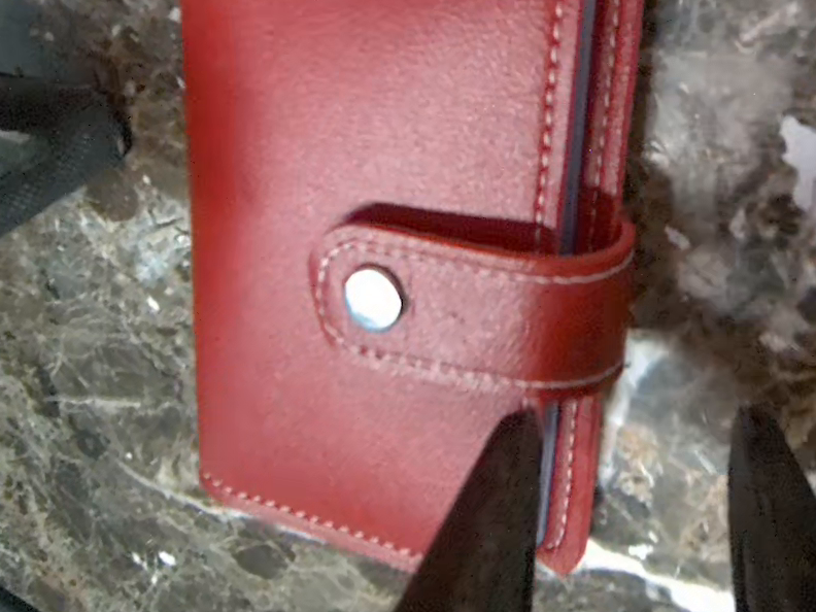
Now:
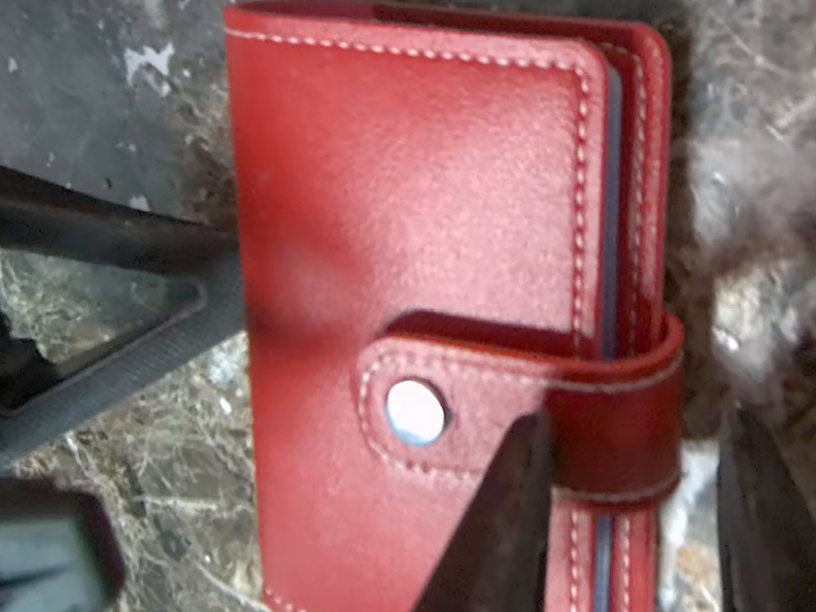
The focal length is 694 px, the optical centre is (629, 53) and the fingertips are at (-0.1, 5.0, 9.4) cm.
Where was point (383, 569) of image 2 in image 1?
[330, 450]
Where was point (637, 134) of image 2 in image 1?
[608, 40]
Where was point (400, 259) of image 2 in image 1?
[362, 151]
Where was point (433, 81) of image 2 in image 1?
out of view
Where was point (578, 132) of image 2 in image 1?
[552, 33]
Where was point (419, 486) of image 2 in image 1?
[372, 371]
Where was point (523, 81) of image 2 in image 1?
out of view
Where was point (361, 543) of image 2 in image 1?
[308, 426]
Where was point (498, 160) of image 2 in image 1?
[469, 57]
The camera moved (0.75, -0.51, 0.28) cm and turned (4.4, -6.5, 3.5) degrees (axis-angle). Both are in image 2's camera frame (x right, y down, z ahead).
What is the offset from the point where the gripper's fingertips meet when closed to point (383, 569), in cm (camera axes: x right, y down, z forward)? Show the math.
Same point in image 1: (330, 450)
Lens distortion: small
With the camera's turn undone = (330, 450) rotated by (-4.4, 6.5, -3.5) degrees = (434, 522)
Parallax in x = 434 - 383 = 51 px
Pixels from centre = 434 - 629 = -195 px
Depth = (focal length × move right - pixels from centre × move ahead) / parallax = (694 × 0.75 - (-195) × 0.28) / 51 = (520.5 - (-54.6)) / 51 = 575.1 / 51 = 11.3 cm
Right of the camera ≈ -4.0 cm
Down from the camera ≈ 7.9 cm
From the fingertips = (right, down, depth) - fingertips = (-4.0, 7.9, 11.3) - (-0.1, 5.0, 9.4) = (-3.9, 2.9, 1.9) cm
Between the fingers? no
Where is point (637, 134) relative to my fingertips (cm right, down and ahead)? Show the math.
Same point in image 1: (608, 40)
Lens distortion: small
With the camera's turn undone = (608, 40) rotated by (-4.4, 6.5, -3.5) degrees = (688, 92)
Parallax in x = 688 - 637 = 51 px
Pixels from centre = 688 - 629 = 59 px
Depth = (focal length × move right - pixels from centre × move ahead) / parallax = (694 × 0.75 - 59 × 0.28) / 51 = (520.5 - 16.52) / 51 = 503.98 / 51 = 9.9 cm
Right of the camera = (x - centre x) × depth / focal length = (637 - 629) × 9.9 / 694 = 0.1 cm
Down from the camera = (y - centre y) × depth / focal length = (134 - 53) × 9.9 / 694 = 1.2 cm
From the fingertips = (right, down, depth) - fingertips = (0.1, 1.2, 9.9) - (-0.1, 5.0, 9.4) = (0.2, -3.8, 0.5) cm
Between the fingers? no
